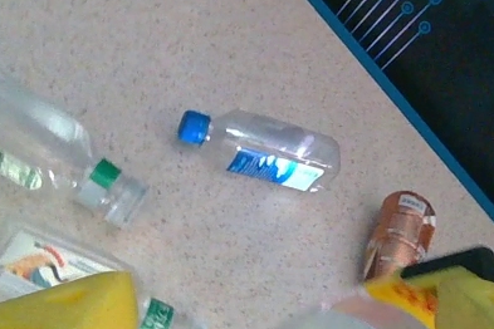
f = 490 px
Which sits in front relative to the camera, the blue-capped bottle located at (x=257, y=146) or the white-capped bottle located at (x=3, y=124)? That would be the white-capped bottle.
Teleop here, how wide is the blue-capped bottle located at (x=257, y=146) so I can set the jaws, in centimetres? Around 6.1 cm across.
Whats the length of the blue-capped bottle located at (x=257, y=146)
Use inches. I make the blue-capped bottle located at (x=257, y=146) about 6.4 in.
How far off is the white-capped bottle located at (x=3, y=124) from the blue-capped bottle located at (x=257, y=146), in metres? They're about 0.214 m apart.
